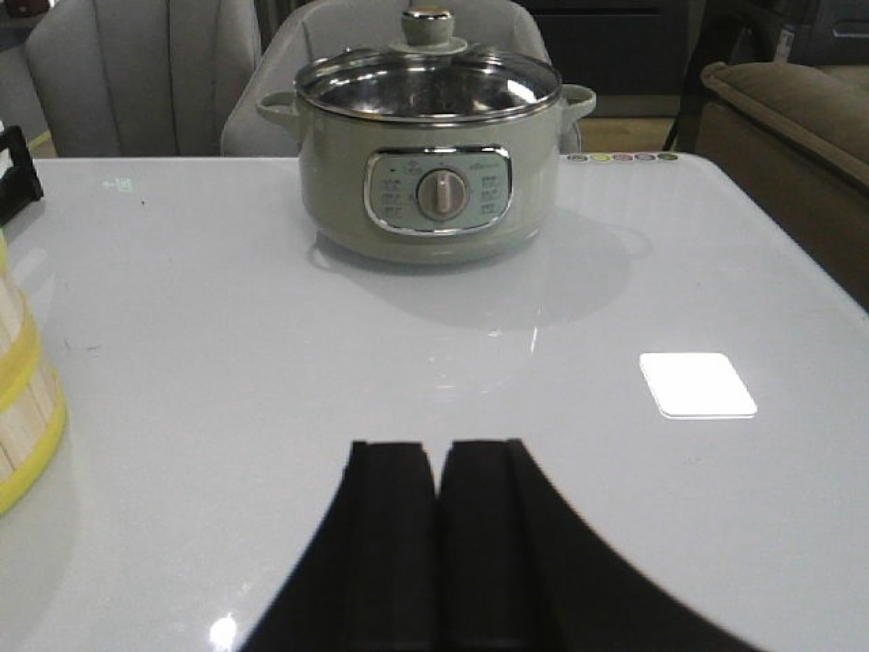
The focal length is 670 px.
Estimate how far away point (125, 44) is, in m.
1.394
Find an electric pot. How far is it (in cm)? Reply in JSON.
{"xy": [429, 135], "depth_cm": 51.3}
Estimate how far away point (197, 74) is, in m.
1.385
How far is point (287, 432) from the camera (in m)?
0.425
